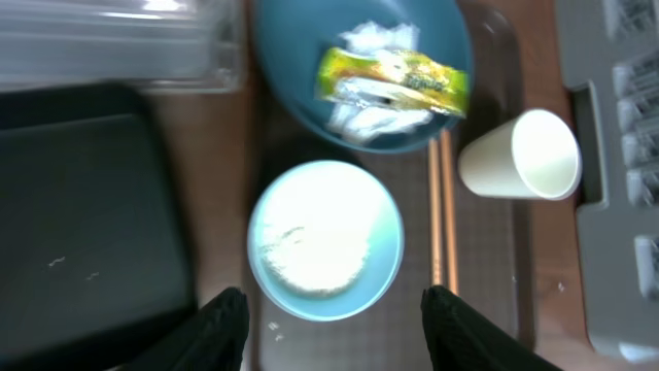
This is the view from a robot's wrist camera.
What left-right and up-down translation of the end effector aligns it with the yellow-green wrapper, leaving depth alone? right 6.1 centimetres, up 3.7 centimetres
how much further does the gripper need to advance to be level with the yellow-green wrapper 23.8 centimetres
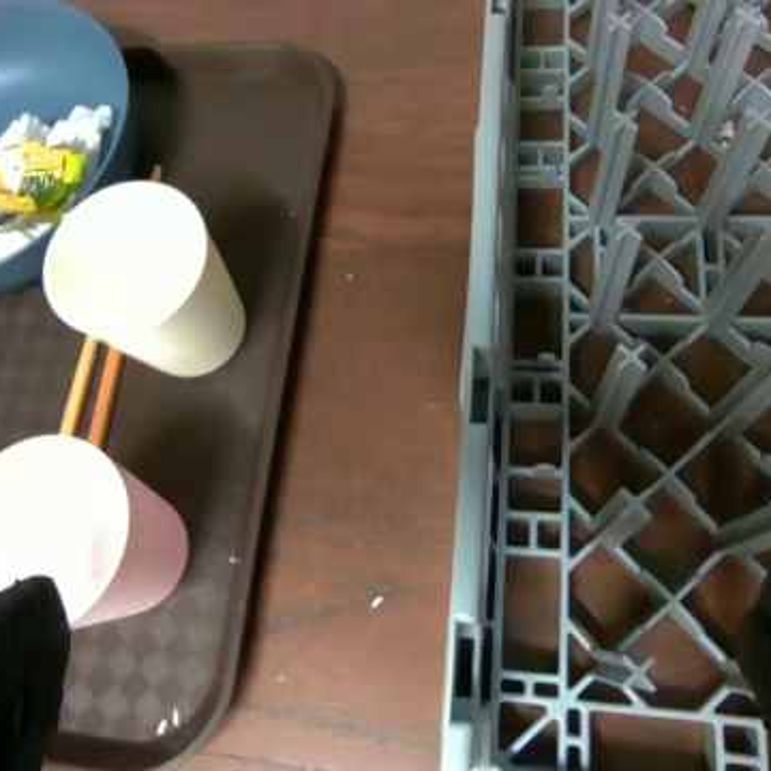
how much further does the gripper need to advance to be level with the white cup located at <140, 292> 21.6 centimetres
